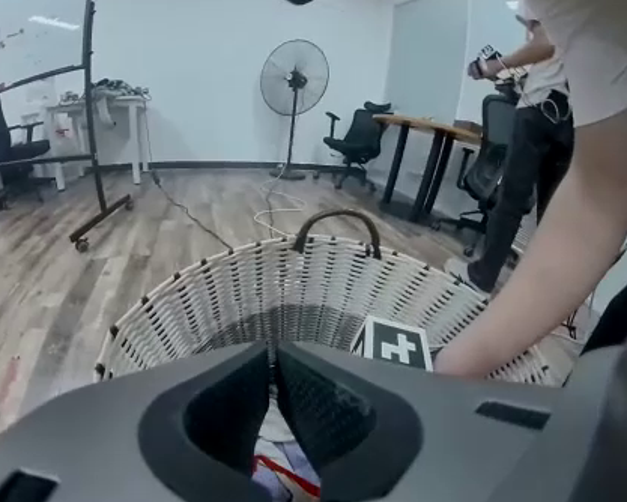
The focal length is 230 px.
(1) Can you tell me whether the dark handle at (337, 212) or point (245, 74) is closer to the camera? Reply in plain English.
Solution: Comparing the dark handle at (337, 212) with point (245, 74), the nearer to the camera is the dark handle at (337, 212).
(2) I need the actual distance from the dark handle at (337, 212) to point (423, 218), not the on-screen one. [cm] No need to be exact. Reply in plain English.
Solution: Going straight from the dark handle at (337, 212) to point (423, 218) covers 185 cm.
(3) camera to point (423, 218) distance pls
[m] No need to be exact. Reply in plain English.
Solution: Point (423, 218) sits 1.91 m from the camera.
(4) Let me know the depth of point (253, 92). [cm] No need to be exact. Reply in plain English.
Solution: The camera is separated from point (253, 92) by 205 cm.
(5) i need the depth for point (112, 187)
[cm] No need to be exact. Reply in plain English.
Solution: The distance from the camera to point (112, 187) is 138 cm.
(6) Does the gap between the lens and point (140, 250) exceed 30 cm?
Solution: Yes.
